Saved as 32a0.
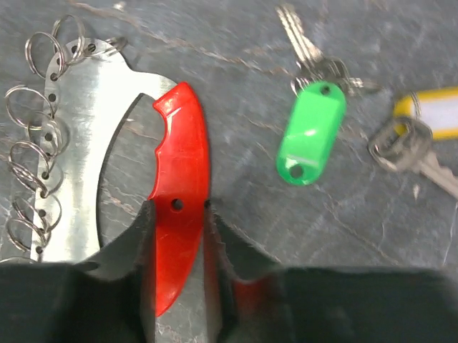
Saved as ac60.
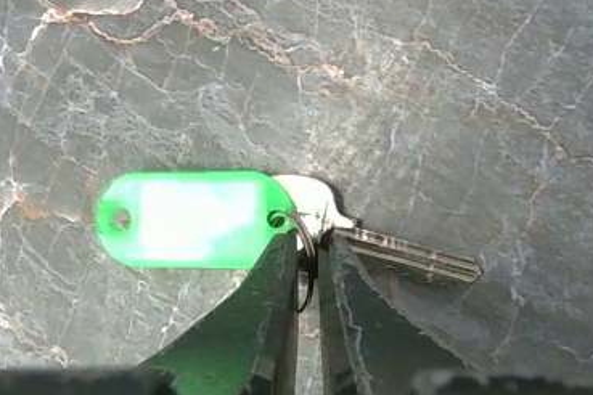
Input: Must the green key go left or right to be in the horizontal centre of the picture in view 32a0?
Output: Left
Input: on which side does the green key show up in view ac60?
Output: Left
